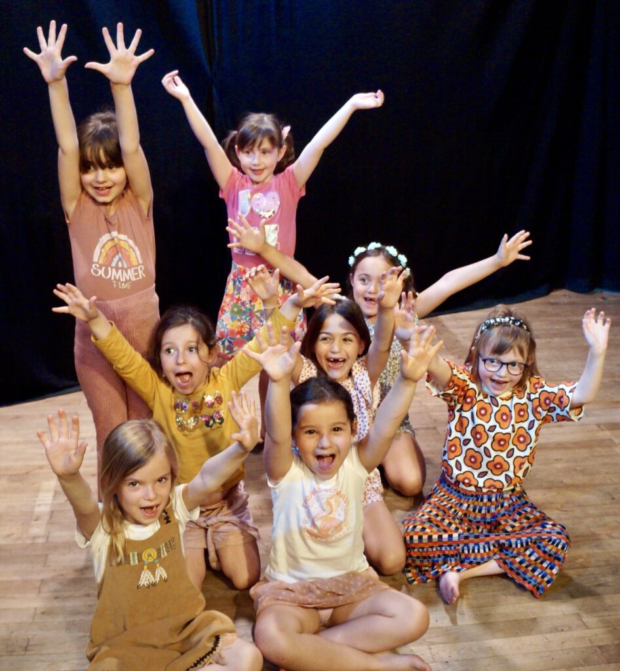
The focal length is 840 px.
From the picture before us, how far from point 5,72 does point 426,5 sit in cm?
206

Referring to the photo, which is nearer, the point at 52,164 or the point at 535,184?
the point at 52,164

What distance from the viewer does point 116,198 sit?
2680mm

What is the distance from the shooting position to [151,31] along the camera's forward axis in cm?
358

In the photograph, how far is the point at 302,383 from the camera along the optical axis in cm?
238

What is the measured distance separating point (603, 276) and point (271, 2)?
261cm

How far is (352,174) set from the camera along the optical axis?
4.32m

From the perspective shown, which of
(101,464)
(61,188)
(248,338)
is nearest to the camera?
(101,464)

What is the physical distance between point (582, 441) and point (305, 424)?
1559 mm

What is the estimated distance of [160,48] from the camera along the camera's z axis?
11.9 ft

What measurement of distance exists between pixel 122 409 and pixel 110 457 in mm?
721

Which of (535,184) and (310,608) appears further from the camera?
(535,184)

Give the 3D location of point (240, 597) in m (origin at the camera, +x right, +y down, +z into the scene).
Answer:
(-0.21, 0.79, 2.53)

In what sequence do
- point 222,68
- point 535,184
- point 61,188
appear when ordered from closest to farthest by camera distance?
point 61,188, point 222,68, point 535,184

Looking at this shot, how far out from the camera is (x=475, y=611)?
246 centimetres

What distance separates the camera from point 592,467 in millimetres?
3178

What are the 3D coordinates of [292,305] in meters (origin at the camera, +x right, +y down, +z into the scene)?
(-0.05, -0.09, 2.53)

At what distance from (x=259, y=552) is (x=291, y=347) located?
2.89 feet

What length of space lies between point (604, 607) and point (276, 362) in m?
1.23

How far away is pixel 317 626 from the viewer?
7.52 feet

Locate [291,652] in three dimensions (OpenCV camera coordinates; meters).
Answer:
(-0.05, 0.82, 2.17)

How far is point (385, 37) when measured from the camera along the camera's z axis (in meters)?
4.15

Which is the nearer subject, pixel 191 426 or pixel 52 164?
pixel 191 426
